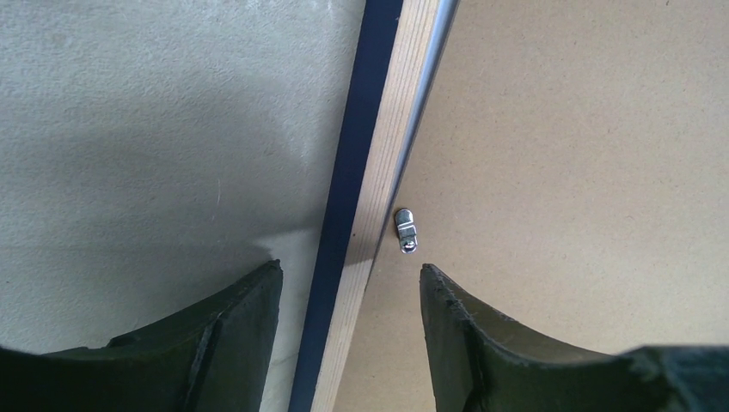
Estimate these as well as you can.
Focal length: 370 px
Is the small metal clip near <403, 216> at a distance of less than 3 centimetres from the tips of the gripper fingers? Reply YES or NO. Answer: NO
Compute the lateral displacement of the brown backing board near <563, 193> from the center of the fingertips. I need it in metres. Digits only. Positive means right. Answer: +0.108
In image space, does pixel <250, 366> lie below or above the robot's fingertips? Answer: below
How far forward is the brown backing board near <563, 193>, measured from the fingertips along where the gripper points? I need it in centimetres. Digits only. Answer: 5.1
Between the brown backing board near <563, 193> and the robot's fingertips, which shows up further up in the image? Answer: the brown backing board near <563, 193>
